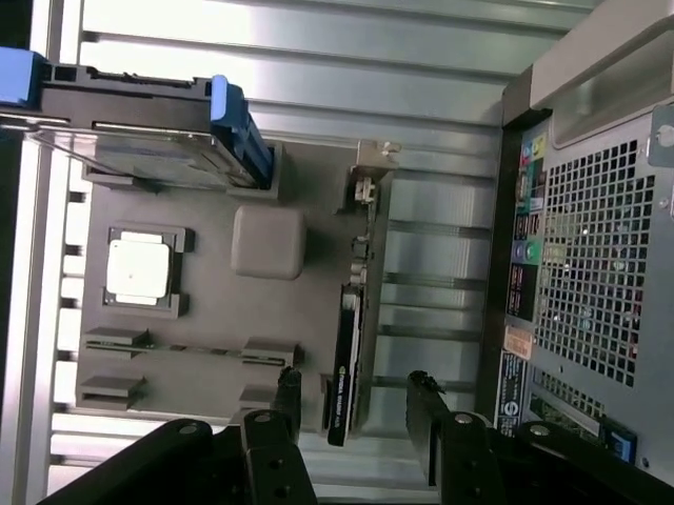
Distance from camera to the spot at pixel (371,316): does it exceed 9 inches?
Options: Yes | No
Yes
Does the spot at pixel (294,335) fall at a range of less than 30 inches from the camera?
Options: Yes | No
Yes
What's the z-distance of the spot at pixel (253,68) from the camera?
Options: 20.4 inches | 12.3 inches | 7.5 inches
12.3 inches
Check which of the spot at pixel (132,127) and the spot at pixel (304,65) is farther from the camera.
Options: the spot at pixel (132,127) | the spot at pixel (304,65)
the spot at pixel (304,65)
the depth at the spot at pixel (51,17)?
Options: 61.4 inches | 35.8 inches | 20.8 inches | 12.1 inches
12.1 inches
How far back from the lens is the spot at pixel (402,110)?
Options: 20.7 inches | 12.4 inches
12.4 inches
